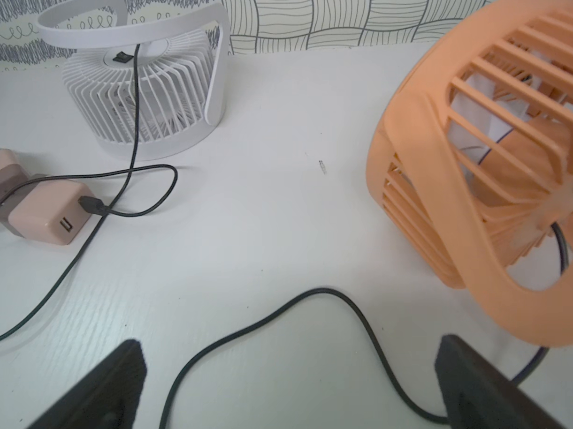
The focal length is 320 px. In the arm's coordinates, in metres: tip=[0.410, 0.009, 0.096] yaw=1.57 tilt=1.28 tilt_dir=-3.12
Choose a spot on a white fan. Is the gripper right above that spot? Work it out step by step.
White fan: at (180, 68)
Where the gripper would land: (300, 423)
Gap right in the image ≈ -0.089 m
Gap up in the image ≈ 0.208 m
Image right, in the arm's axes = (cos(yaw), sin(yaw)) = (cos(1.57), sin(1.57)) = (0.001, 1.000)
Image up, in the arm's axes = (-sin(yaw), cos(yaw)) = (-1.000, 0.001)
Move = gap right × image right + gap up × image up = -0.089 × (0.001, 1.000) + 0.208 × (-1.000, 0.001) = (-0.208, -0.089) m
New position = tip + move = (0.410, 0.009) + (-0.208, -0.089) = (0.202, -0.080) m
Length of the move = √((-0.208)² + (-0.089)²) = 0.226 m
Lined up (within 0.02 m)? 0.226 ≥ 0.02, so no
